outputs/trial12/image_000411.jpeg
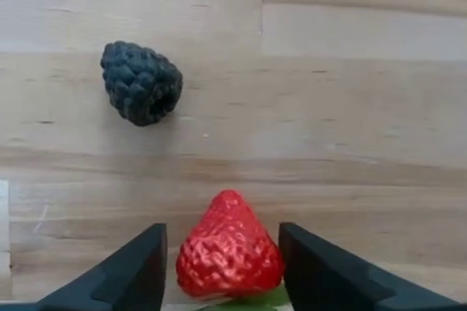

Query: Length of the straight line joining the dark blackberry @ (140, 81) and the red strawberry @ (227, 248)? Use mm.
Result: It's about 54 millimetres.
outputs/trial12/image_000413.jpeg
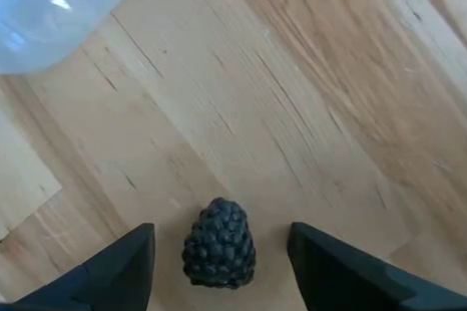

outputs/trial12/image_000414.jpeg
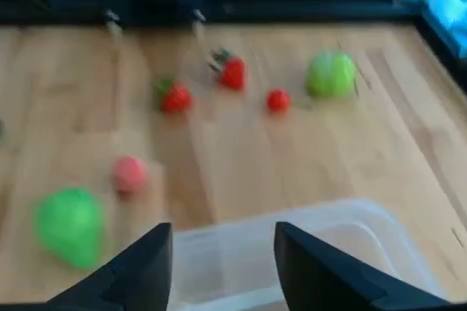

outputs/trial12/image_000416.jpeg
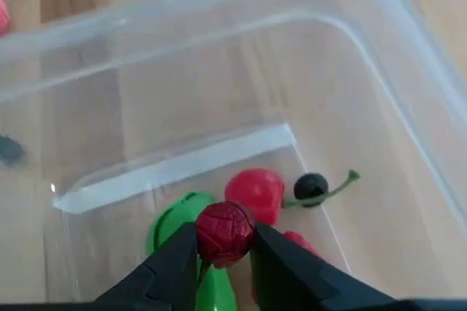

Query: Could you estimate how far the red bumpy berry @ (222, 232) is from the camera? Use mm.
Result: Depth: 94 millimetres.
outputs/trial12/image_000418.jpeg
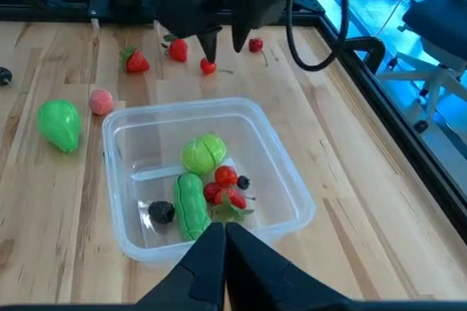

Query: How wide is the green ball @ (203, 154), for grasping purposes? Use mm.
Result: The green ball @ (203, 154): about 53 millimetres.
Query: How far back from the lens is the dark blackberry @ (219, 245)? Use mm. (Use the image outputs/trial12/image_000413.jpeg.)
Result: Around 95 millimetres.
